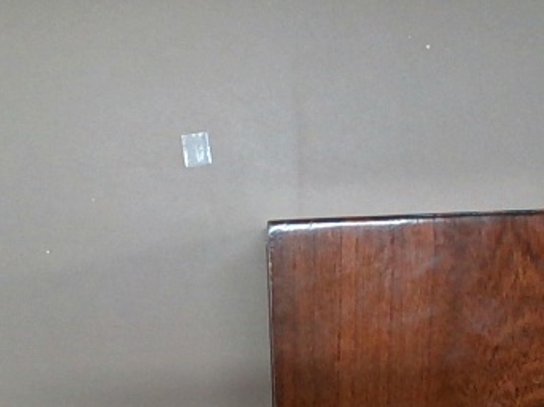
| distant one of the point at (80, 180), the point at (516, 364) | The point at (80, 180) |
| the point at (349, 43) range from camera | 23.1 inches |
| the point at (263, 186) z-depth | 22.6 inches |
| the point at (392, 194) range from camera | 22.7 inches |
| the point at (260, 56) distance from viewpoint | 22.9 inches |
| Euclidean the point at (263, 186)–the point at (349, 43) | 6.0 inches |
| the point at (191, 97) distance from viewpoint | 22.8 inches |
